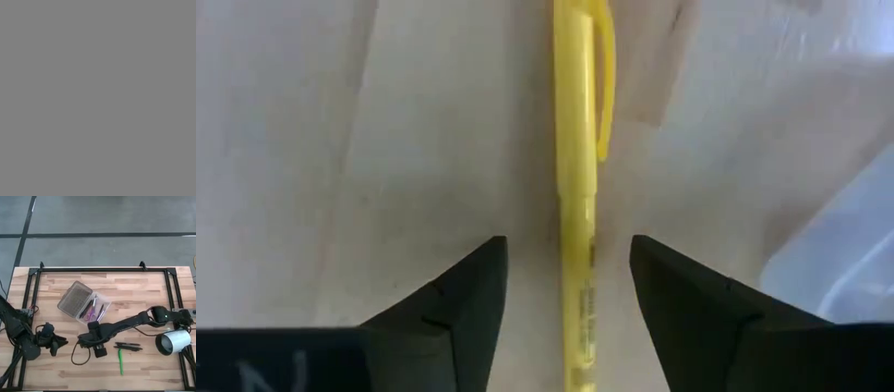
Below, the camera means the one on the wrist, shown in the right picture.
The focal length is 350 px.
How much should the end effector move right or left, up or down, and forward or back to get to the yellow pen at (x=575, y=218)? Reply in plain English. Your fingertips get to the yellow pen at (x=575, y=218) if you move the hand 0.1 centimetres to the left, 1.3 centimetres up and 0.0 centimetres back.
